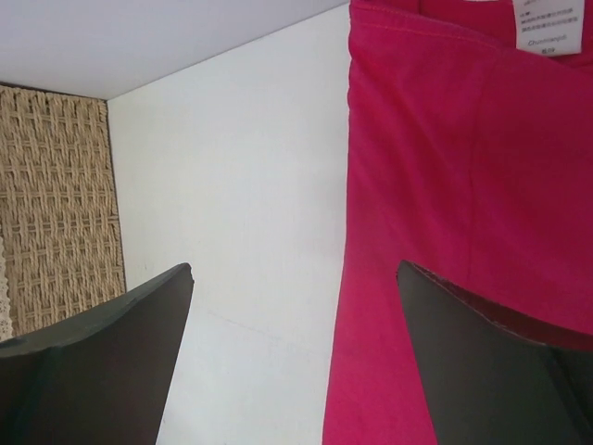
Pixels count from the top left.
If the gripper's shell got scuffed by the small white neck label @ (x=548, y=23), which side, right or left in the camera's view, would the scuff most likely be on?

Right

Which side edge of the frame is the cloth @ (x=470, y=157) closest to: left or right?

Right

